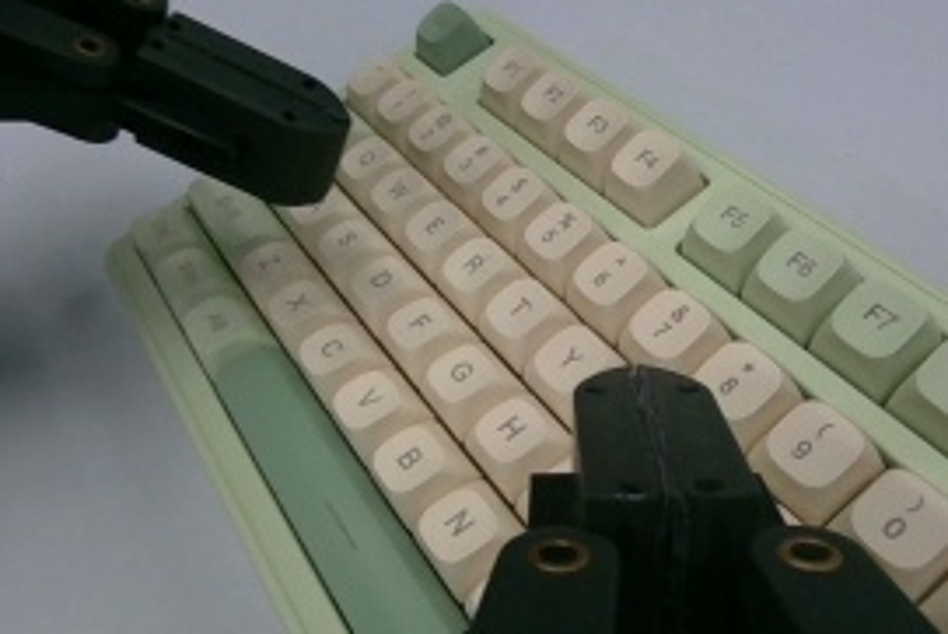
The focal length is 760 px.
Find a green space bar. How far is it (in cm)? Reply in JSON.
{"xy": [397, 607], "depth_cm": 13.7}
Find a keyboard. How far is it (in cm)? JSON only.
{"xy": [536, 246], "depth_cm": 17.4}
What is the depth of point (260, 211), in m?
0.21
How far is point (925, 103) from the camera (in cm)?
22.6
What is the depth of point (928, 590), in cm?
11.9
